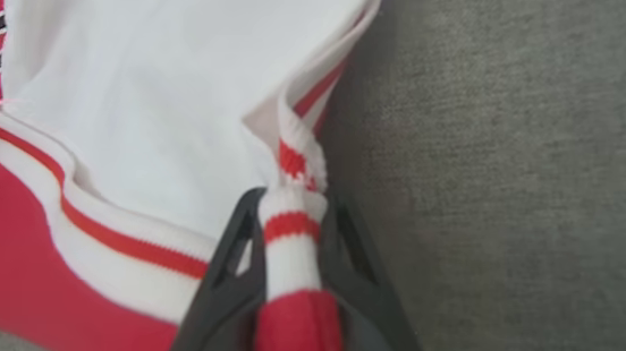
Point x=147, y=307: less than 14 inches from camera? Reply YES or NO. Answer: YES
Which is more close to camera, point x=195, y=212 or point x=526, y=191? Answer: Point x=526, y=191
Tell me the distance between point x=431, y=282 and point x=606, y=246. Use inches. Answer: Roughly 1.3 inches
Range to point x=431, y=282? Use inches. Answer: Roughly 4.6 inches
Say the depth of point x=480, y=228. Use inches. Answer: Roughly 4.4 inches
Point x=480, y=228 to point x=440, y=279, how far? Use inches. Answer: Roughly 0.5 inches
